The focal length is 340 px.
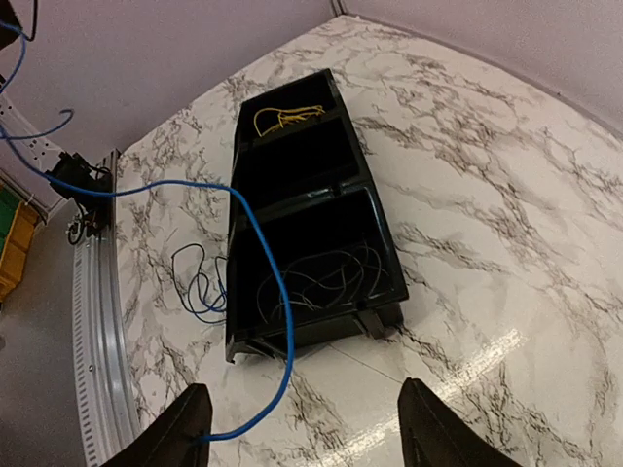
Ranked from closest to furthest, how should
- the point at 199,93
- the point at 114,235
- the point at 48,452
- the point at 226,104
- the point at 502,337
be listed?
the point at 502,337
the point at 48,452
the point at 114,235
the point at 226,104
the point at 199,93

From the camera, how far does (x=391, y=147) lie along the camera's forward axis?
0.422 meters

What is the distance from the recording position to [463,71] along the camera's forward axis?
0.463 m

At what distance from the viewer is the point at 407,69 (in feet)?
1.690

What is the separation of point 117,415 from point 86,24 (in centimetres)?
80.4

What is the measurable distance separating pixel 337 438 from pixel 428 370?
3.91 inches

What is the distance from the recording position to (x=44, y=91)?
61.2 cm

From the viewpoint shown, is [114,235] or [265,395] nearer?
[265,395]

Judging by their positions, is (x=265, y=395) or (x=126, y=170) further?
(x=126, y=170)

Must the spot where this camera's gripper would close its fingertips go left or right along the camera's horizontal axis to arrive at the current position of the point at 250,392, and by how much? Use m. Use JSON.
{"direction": "left", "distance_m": 0.054}

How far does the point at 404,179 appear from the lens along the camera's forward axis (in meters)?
0.386

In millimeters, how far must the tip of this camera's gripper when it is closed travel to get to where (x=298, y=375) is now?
224

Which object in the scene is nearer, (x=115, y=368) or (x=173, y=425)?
(x=173, y=425)

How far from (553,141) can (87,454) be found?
29.08 inches

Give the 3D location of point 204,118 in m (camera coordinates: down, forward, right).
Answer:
(-0.242, 0.674, -0.211)

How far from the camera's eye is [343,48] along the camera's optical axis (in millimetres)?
639

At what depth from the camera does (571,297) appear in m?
0.238

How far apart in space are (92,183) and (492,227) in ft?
2.343

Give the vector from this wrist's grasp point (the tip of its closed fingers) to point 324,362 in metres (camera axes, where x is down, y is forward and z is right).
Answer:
(0.072, 0.205, 0.019)

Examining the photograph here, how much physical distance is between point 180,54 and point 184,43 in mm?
32

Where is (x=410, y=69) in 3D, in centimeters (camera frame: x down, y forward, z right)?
(-27.6, 51.1, 18.3)

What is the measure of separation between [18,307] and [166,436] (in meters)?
0.845

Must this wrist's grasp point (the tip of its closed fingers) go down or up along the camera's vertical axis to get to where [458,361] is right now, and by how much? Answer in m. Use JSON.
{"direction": "down", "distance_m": 0.061}

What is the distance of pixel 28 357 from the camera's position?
0.476m

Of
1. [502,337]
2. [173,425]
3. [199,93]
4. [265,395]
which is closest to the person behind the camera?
[173,425]

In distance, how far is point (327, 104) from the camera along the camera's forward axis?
0.467m

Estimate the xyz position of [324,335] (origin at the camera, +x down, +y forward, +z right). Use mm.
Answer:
(92, 288, 19)
